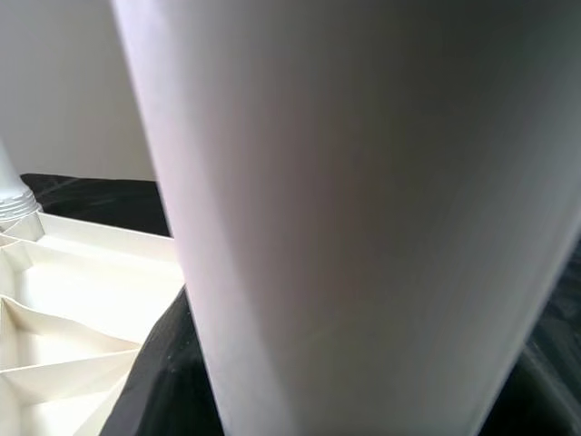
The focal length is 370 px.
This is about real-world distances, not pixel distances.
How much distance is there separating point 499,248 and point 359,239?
2.0 centimetres

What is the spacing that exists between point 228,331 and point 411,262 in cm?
3.2

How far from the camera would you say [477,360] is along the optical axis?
0.061 m

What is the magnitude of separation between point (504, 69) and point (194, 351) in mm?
62

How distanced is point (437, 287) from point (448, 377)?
0.020 meters

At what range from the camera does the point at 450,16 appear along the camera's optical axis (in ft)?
0.124

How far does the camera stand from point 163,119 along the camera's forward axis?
0.054 m

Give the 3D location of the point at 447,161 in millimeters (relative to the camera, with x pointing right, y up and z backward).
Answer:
(19, 6, -44)

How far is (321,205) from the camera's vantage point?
47 mm

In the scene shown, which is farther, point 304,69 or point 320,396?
point 320,396

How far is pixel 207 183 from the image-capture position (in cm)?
5.2

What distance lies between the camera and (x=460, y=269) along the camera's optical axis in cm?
5.1

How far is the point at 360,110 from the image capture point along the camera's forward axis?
0.139 feet

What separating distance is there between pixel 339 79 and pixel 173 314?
0.177ft

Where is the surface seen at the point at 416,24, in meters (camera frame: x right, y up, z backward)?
(0.013, 0.020, -0.038)

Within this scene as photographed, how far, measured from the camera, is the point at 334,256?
0.163 feet

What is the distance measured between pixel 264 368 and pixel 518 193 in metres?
0.046

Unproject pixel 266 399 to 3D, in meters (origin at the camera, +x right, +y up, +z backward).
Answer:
(-0.004, -0.033, -0.064)

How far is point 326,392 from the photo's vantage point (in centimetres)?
6.1

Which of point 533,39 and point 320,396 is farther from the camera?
point 320,396
